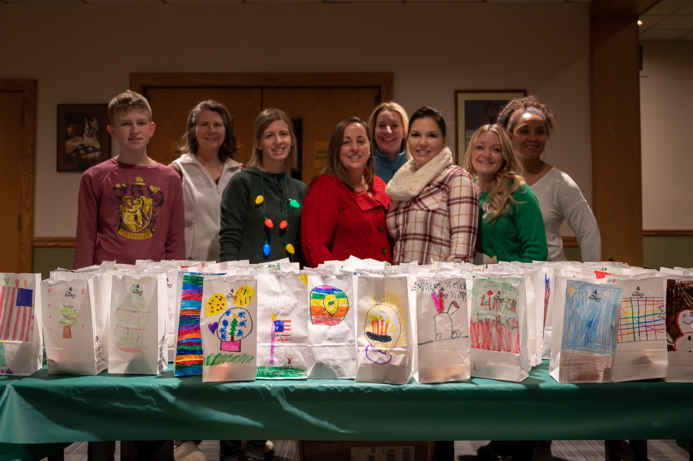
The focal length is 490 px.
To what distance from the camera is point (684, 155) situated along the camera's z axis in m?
4.94

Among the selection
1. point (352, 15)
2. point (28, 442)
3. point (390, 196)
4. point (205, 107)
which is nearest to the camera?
point (28, 442)

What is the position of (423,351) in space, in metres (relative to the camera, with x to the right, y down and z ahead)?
(0.17, 0.26, 1.05)

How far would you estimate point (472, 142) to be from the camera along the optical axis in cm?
204

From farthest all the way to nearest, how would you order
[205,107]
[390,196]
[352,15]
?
[352,15] → [205,107] → [390,196]

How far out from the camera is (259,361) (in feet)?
3.56

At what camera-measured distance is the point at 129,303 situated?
110 centimetres

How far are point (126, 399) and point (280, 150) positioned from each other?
53.6 inches

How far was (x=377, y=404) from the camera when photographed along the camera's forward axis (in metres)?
1.02

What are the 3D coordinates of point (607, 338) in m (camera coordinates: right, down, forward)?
(0.55, 0.23, 1.03)

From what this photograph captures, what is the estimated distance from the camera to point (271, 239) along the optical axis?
6.97 ft

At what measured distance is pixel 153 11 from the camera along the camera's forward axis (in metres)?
4.00

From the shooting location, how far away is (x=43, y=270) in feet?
13.2

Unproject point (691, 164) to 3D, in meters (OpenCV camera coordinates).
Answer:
(3.50, -0.67, 4.93)

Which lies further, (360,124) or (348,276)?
(360,124)

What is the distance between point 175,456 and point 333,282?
5.04 ft

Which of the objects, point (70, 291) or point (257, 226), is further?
point (257, 226)

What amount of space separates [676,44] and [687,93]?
505mm

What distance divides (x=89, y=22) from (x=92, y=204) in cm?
275

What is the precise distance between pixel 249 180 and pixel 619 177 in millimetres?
3127

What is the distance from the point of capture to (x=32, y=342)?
111 centimetres

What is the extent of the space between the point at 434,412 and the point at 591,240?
1619 mm

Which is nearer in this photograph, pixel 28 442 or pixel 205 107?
pixel 28 442
